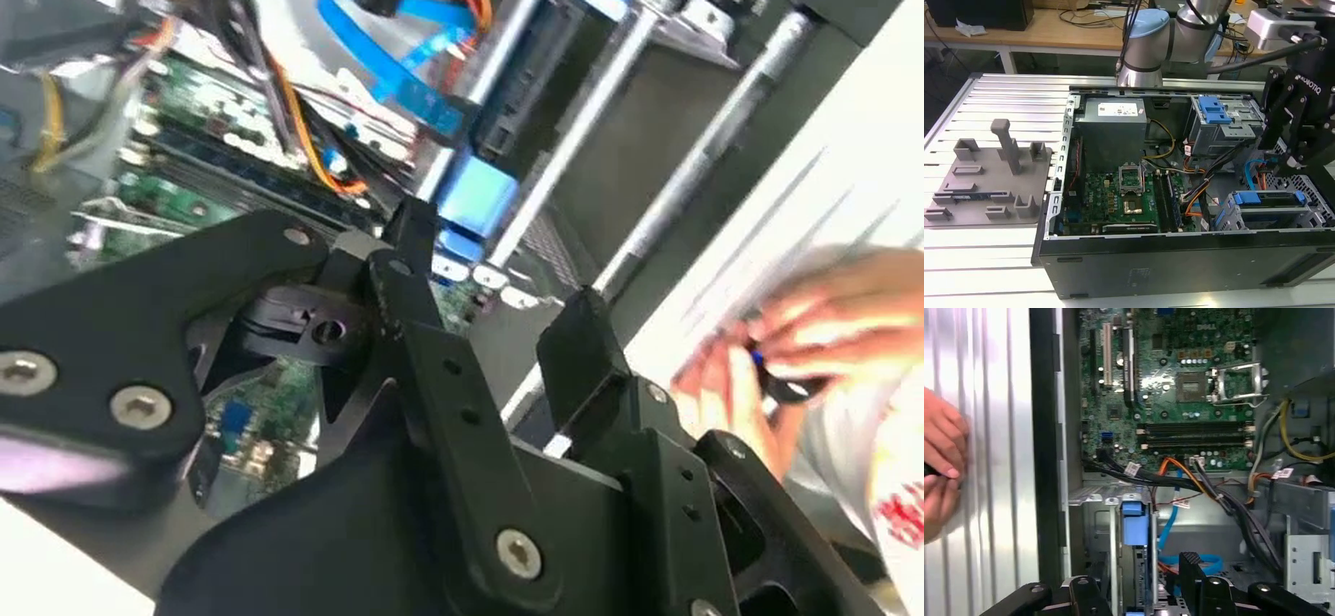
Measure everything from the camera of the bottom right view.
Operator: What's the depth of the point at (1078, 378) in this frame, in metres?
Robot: About 0.365 metres.
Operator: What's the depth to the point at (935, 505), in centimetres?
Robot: Roughly 35.9 centimetres from the viewpoint.
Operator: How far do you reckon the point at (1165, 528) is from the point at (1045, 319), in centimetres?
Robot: Around 25.7 centimetres.
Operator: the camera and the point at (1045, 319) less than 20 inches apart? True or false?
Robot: True.
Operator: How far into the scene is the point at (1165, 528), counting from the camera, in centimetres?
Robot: It's 32.0 centimetres away.
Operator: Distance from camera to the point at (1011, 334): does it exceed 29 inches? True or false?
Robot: False.
